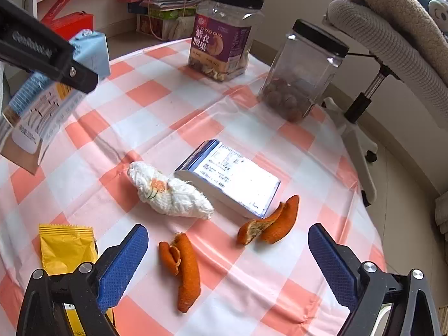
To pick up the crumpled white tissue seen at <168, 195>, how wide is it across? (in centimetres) Looks like 3.7 centimetres.
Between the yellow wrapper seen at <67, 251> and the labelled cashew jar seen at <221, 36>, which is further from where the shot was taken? The labelled cashew jar is further.
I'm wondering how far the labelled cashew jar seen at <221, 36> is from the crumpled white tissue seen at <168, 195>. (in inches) Roughly 10.0 inches.
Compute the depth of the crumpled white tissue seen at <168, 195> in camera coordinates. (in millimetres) Estimated at 172 millimetres.
